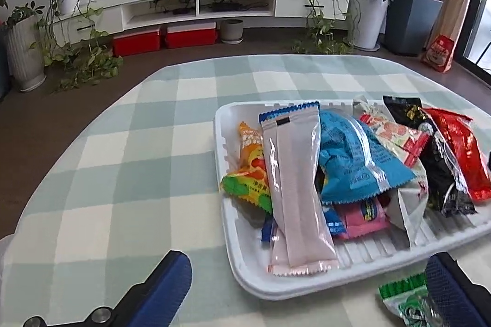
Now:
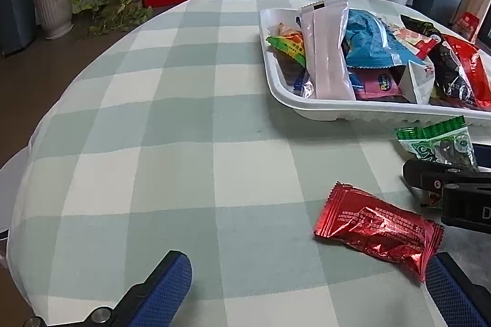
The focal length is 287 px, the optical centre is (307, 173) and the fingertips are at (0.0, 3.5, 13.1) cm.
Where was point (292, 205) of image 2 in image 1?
out of view
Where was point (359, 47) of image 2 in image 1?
[337, 179]
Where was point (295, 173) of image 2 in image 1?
out of view
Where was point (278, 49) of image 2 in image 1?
[236, 195]
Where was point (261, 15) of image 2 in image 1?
[218, 116]
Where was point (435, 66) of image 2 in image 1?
[428, 174]
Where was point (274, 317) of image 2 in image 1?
out of view
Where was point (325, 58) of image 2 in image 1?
[295, 209]
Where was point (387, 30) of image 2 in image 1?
[369, 134]
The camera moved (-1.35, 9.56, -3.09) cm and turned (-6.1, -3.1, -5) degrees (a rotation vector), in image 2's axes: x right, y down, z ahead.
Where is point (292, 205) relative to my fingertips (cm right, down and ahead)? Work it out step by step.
In image 1: out of view, so can't triangulate
Estimated depth ~ 17.6 cm
Right of the camera = (x - centre x) * depth / focal length = (292 - 307) * 17.6 / 287 = -0.9 cm
Down from the camera = (y - centre y) * depth / focal length = (205 - 173) * 17.6 / 287 = 2.0 cm
From the fingertips = (right, down, depth) - fingertips = (-0.9, 2.0, 17.6) - (0.0, 3.5, 13.1) = (-0.9, -1.5, 4.5) cm
Would the fingertips close on that exact spot? no
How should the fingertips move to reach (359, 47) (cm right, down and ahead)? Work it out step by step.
In image 1: (337, 179)
Lens distortion: too large to triangulate
Estimated depth ~ 23.4 cm
Right of the camera ~ 4.6 cm
Down from the camera ~ -11.2 cm
From the fingertips = (right, down, depth) - fingertips = (4.6, -11.2, 23.4) - (0.0, 3.5, 13.1) = (4.6, -14.7, 10.3) cm
Would the fingertips close on that exact spot? no
